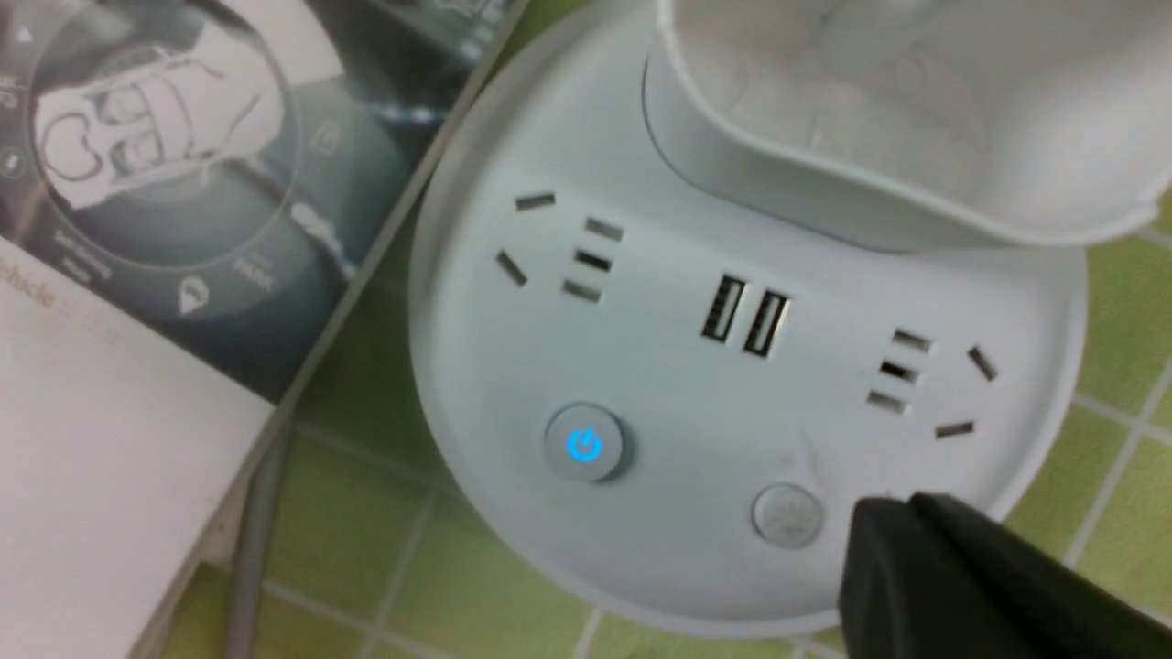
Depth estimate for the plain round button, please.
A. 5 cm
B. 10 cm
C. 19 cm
C
